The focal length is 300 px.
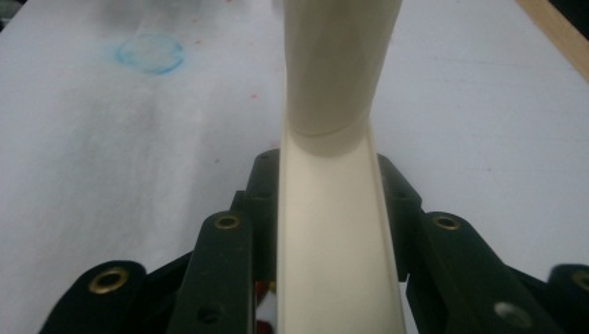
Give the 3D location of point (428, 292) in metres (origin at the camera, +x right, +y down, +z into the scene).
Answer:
(0.029, 0.027, 0.065)

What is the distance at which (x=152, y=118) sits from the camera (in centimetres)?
19.1

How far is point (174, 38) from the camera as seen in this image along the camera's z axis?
23.8 cm

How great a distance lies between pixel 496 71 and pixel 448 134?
113mm

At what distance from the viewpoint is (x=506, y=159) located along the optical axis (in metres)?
0.22

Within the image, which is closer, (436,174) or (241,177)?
(241,177)

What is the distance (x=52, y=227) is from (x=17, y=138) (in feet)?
0.21

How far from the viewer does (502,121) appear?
23.9 centimetres

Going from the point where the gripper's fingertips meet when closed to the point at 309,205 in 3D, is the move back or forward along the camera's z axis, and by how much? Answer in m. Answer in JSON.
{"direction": "back", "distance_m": 0.033}

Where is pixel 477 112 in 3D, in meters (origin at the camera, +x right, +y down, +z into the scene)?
(0.147, -0.044, 0.242)

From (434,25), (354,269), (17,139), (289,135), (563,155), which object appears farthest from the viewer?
(434,25)

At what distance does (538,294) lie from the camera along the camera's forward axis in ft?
0.20

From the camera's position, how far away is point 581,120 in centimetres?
25.5

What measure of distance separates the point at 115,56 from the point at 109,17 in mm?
50

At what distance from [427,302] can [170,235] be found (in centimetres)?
12.6

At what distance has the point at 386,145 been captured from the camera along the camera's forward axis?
207mm

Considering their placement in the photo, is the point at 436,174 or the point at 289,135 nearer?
the point at 289,135

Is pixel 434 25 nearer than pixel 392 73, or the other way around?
pixel 392 73

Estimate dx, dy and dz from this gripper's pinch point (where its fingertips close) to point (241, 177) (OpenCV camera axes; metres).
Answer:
(-0.040, 0.000, 0.064)

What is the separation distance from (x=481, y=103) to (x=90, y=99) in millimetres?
290

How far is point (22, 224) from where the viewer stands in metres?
0.14

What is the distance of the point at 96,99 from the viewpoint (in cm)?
19.3

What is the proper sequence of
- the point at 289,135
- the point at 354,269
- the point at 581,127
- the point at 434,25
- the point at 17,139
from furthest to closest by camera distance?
the point at 434,25
the point at 581,127
the point at 17,139
the point at 289,135
the point at 354,269

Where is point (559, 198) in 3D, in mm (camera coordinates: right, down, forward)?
(180, 21, 203)

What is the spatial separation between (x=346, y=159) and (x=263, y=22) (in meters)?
0.22

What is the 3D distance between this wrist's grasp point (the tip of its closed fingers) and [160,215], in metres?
0.09

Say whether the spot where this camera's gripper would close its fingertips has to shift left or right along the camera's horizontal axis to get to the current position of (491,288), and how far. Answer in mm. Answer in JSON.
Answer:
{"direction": "right", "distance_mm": 26}
